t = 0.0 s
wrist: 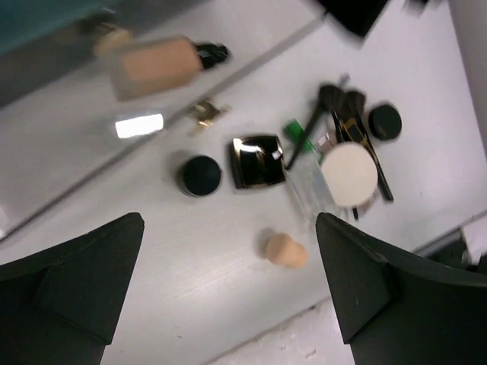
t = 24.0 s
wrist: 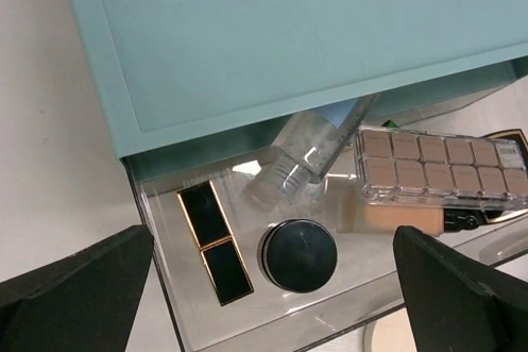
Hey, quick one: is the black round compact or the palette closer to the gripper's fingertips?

black round compact

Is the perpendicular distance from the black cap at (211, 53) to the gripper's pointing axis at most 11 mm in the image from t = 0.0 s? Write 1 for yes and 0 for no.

0

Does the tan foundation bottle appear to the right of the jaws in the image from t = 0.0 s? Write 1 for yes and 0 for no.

0

